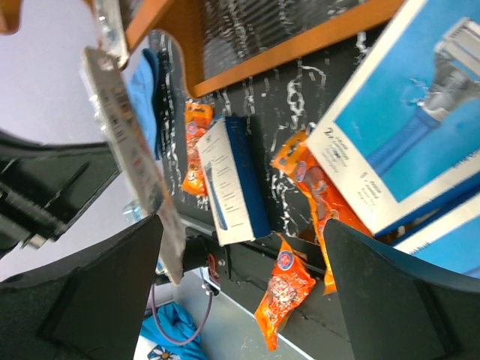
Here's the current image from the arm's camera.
- side-to-side offset of the orange bag at pixel [199, 114] from fingertips
Give it in m.
- 0.079m to the left
- Project the fingertip-to-orange bag at pixel [199, 114] vector onto the approach axis: how long is it (m)?
- Approximately 0.374m
